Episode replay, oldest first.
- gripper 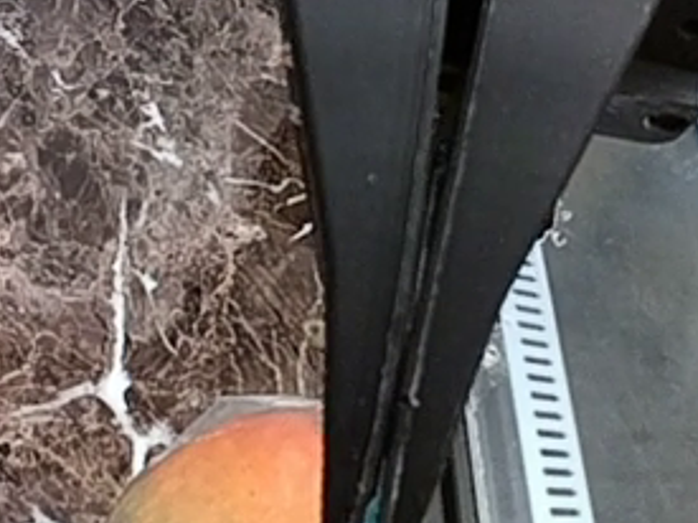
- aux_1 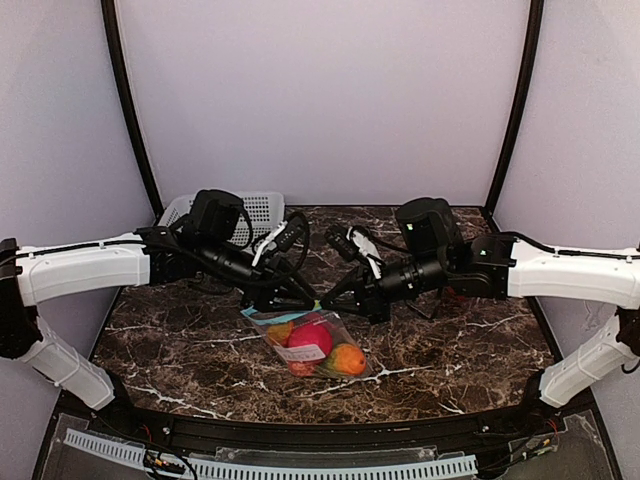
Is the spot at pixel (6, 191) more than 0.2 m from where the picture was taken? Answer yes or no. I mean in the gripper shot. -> yes
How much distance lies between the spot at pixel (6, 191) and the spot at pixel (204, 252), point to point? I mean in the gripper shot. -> 0.098 m
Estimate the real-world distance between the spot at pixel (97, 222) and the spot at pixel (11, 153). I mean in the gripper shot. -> 0.055 m
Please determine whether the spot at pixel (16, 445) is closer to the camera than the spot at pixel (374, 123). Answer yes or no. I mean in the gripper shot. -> no
